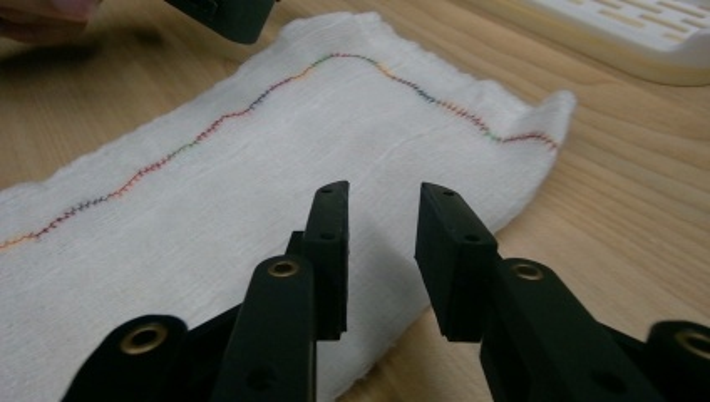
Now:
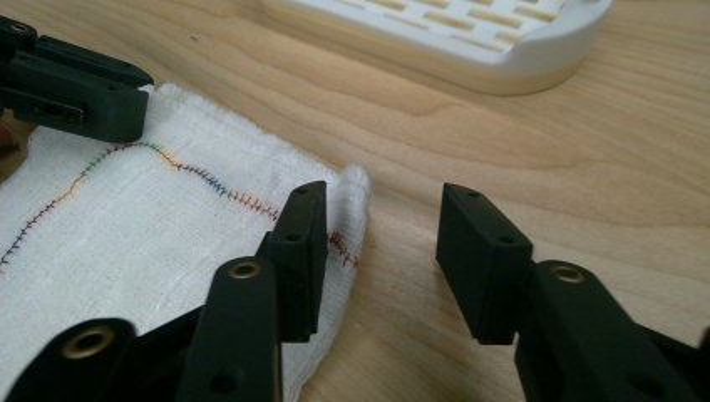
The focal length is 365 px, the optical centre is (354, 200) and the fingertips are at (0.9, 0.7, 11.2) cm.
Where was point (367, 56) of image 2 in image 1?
[538, 35]
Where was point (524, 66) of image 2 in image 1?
[690, 57]
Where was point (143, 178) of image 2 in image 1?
[364, 78]
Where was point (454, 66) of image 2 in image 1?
[622, 50]
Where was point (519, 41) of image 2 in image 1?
[693, 35]
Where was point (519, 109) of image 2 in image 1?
[674, 96]
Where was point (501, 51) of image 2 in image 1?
[670, 43]
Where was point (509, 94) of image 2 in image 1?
[667, 84]
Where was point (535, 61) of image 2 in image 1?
[701, 54]
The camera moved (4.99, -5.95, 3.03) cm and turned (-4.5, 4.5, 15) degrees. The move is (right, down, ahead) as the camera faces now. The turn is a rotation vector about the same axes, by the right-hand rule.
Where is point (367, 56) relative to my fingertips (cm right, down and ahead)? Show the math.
In image 1: (538, 35)
Lens distortion: small
With the camera's turn undone = (538, 35) rotated by (4.5, -4.5, -15) degrees = (458, -34)
Shift in x = 458 − 367 = 91 px
Pixels from centre = 458 − 354 = 104 px
Depth = (focal length × move right − pixels from centre × move ahead) / shift = (365 × 4.99 − 104 × 3.03) / 91 = (1821.35 − 315.12) / 91 = 1506.23 / 91 = 16.6 cm
Right of the camera = (x − centre x) × depth / focal length = (367 − 354) × 16.6 / 365 = 0.6 cm
Down from the camera = (y − centre y) × depth / focal length = (56 − 200) × 16.6 / 365 = -6.5 cm
Offset = (right, down, depth) − fingertips = (0.6, -6.5, 16.6) − (0.9, 0.7, 11.2) = (-0.3, -7.2, 5.4) cm
If I closed now, would that point be between the fingertips? no
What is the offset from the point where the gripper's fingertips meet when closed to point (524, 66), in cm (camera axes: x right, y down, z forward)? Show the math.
In image 1: (690, 57)
Lens distortion: small
With the camera's turn undone = (690, 57) rotated by (4.5, -4.5, -15) degrees = (604, -45)
Shift in y = -45 − 66 = -111 px
Pixels from centre = -45 − 200 = -245 px
Depth = (focal length × move down − pixels from centre × move ahead) / shift = (365 × (-5.95) − (-245) × 3.03) / (-111) = (-2171.75 − (-742.35)) / (-111) = -1429.4 / (-111) = 12.9 cm
Right of the camera = (x − centre x) × depth / focal length = (524 − 354) × 12.9 / 365 = 6.0 cm
Down from the camera = (y − centre y) × depth / focal length = (66 − 200) × 12.9 / 365 = -4.7 cm
Offset = (right, down, depth) − fingertips = (6.0, -4.7, 12.9) − (0.9, 0.7, 11.2) = (5.1, -5.4, 1.7) cm
If I closed now, would that point be between the fingertips? no
